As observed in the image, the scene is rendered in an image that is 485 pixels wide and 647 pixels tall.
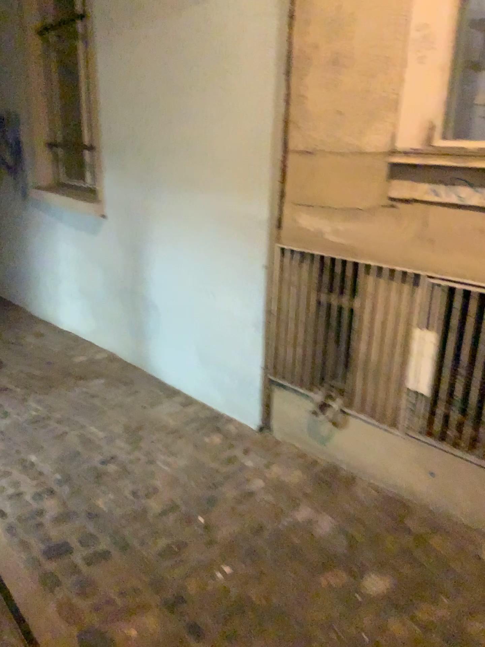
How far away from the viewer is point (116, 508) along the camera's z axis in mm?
2057

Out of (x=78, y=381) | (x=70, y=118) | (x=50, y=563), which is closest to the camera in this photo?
(x=50, y=563)

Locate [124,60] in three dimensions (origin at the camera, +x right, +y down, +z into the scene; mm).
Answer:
(-668, -1451, 3035)

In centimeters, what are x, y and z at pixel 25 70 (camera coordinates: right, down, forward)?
(-176, -200, 434)

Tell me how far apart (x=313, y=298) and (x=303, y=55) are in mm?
927

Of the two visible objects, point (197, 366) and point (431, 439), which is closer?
point (431, 439)

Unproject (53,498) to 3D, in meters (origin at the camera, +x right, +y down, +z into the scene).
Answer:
(-0.75, 0.72, 2.12)

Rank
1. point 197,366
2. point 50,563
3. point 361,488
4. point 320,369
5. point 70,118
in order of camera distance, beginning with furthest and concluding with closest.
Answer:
point 70,118, point 197,366, point 320,369, point 361,488, point 50,563

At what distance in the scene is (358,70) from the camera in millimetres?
1841

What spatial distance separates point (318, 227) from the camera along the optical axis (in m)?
2.11

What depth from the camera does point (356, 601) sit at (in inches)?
62.2

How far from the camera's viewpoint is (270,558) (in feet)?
5.80

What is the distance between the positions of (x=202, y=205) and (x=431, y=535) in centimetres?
175

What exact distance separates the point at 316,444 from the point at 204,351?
0.82m

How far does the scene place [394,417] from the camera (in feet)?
6.58

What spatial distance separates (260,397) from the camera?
251 centimetres

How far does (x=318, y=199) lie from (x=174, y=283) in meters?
1.15

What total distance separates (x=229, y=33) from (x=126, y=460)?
1895 millimetres

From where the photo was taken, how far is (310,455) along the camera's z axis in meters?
2.33

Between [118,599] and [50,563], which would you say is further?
[50,563]

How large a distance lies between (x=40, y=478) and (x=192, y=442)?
0.68m

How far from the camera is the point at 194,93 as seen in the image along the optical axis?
99.3 inches
